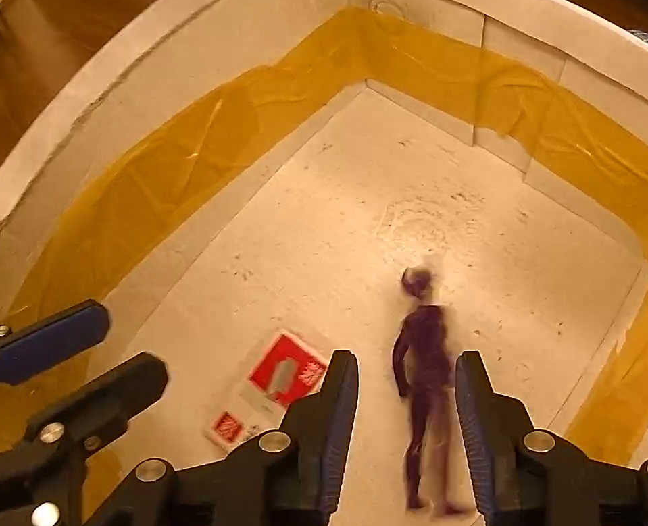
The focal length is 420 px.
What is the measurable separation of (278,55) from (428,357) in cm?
17.6

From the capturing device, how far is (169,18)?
0.397 metres

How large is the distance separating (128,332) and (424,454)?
0.187m

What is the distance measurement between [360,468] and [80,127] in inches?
7.90

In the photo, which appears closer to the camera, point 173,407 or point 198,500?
point 198,500

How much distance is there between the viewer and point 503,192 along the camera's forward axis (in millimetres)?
220

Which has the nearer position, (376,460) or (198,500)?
(198,500)

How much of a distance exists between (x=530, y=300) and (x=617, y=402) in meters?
0.084

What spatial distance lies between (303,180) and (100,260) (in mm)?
131

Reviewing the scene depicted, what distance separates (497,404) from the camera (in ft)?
0.288

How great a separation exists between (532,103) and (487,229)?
75 millimetres

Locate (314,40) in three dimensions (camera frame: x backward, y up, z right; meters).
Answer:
(-0.211, 0.125, -0.010)

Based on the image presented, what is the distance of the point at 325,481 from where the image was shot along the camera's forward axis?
7.5 cm

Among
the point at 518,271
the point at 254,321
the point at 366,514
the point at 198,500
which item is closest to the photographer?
the point at 198,500

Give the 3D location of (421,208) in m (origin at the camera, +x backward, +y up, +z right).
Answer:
(-0.229, 0.031, 0.055)

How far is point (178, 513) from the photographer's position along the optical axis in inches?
2.71

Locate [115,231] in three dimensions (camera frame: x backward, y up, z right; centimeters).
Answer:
(-19.7, 1.5, -11.0)

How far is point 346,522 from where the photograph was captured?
178 mm

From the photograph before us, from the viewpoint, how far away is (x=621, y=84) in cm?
11.8

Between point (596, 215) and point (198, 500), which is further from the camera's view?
point (596, 215)

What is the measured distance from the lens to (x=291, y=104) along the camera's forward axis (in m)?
0.236

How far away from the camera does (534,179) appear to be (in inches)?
8.24

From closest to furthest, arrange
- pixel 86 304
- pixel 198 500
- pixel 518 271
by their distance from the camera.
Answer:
1. pixel 198 500
2. pixel 86 304
3. pixel 518 271
